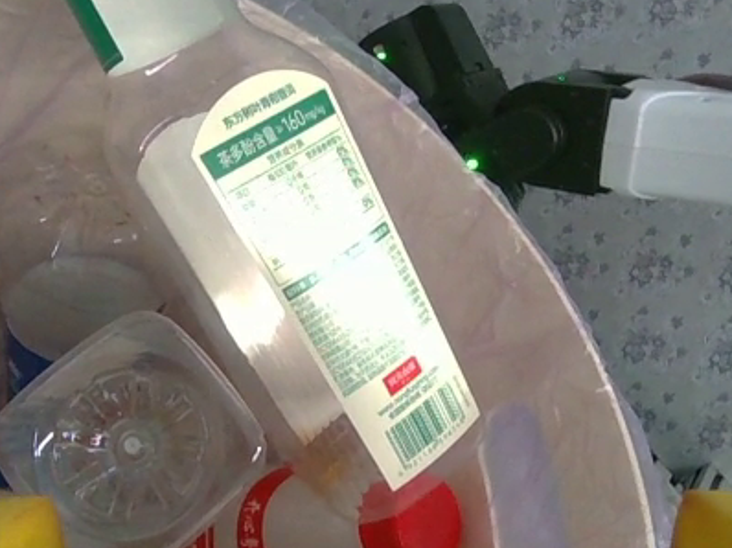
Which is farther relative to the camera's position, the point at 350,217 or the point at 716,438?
the point at 716,438

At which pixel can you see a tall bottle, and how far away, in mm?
(289, 263), 188 mm

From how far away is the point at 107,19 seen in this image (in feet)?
0.606

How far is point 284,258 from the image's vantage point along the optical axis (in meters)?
0.188

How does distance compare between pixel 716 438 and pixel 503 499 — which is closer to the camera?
pixel 503 499

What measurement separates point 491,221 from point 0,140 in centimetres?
15.6

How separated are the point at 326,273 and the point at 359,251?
1.2 cm

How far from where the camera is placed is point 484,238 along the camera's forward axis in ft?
0.746

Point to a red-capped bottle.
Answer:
[308,545]

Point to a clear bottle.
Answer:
(122, 447)

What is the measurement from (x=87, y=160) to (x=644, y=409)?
71.2cm

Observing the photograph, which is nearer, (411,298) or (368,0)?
(411,298)

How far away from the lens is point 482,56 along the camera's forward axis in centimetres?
44.0

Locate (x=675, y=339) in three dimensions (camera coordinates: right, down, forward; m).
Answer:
(0.320, 0.067, 0.751)

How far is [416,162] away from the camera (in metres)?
0.232

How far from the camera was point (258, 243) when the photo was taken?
0.185 metres

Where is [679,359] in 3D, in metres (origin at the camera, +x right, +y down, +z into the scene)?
(0.326, 0.089, 0.754)

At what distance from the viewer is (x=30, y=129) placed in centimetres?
22.2

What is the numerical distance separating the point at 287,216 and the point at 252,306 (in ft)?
0.084

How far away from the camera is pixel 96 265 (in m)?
0.249
